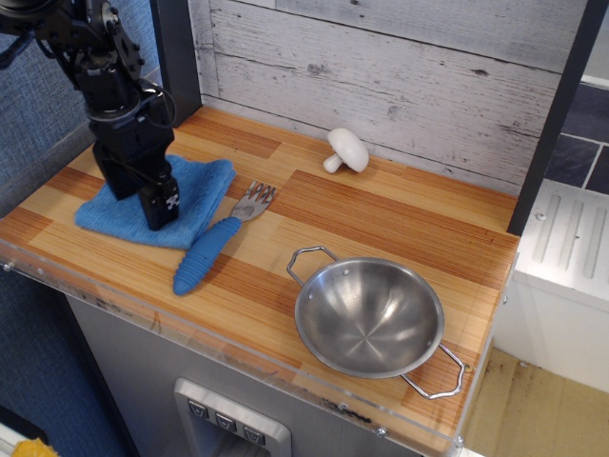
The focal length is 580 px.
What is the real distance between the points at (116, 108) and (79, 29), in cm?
8.3
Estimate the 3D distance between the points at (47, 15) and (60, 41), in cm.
7.0
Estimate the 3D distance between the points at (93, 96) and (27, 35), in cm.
7.1
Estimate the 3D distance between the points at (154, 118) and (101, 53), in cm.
6.0
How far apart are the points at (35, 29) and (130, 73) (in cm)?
7.6
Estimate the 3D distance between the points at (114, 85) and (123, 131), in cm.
3.9
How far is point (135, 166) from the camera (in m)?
0.442
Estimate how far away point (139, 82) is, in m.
0.418
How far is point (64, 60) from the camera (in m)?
0.384
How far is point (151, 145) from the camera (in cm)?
45.2
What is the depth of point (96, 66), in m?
0.392
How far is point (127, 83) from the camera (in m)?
0.411
